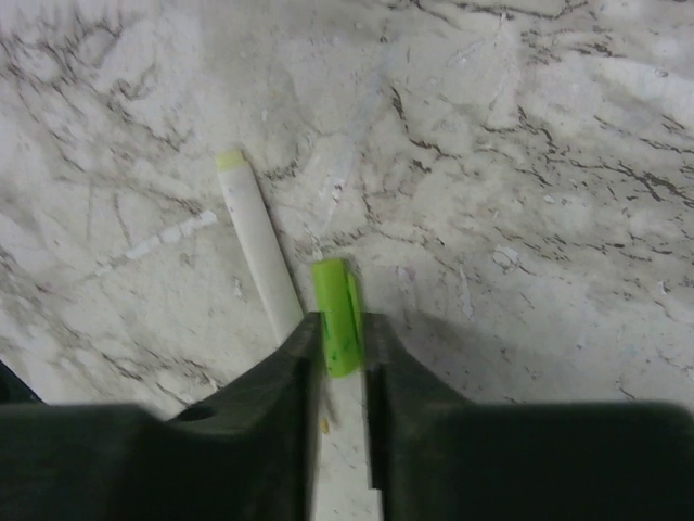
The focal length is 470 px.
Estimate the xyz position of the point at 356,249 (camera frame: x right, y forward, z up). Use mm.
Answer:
(3, 165, 4)

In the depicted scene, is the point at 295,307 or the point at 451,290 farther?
the point at 295,307

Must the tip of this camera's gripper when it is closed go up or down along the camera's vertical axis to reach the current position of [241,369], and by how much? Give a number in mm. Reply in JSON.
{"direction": "down", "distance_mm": 28}

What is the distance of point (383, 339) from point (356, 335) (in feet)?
0.179

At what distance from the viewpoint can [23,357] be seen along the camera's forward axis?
0.293 m

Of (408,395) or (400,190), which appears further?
(400,190)

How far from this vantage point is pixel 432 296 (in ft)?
0.509

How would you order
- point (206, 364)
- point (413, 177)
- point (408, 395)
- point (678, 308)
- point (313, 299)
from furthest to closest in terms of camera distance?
point (206, 364) → point (313, 299) → point (413, 177) → point (678, 308) → point (408, 395)

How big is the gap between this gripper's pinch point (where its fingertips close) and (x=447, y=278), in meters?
0.036

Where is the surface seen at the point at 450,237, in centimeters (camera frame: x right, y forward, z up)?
(3.3, 14.8, 0.7)

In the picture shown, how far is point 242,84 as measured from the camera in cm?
17.5

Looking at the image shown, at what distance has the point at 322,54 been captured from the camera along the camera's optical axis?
0.157 m

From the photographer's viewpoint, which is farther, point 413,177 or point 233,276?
point 233,276

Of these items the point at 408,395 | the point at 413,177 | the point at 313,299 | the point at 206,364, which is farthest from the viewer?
the point at 206,364

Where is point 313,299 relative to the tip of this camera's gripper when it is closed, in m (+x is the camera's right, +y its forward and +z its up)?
(-0.012, 0.029, 0.005)

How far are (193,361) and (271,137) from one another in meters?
0.110

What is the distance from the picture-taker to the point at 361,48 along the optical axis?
15.0 centimetres

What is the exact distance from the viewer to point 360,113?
15.5 centimetres

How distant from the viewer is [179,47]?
0.611 ft

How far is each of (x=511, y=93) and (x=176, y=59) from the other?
0.131 metres

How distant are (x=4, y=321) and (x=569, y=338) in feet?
1.047

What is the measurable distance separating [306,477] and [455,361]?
0.250ft

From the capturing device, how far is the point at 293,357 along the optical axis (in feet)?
0.337

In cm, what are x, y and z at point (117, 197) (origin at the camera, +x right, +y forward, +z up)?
(-10.6, 22.1, 2.9)

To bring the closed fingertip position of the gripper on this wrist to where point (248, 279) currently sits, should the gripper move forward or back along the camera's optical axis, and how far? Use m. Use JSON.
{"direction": "forward", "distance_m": 0.043}

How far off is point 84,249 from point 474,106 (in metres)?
0.204

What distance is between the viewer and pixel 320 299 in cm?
16.8
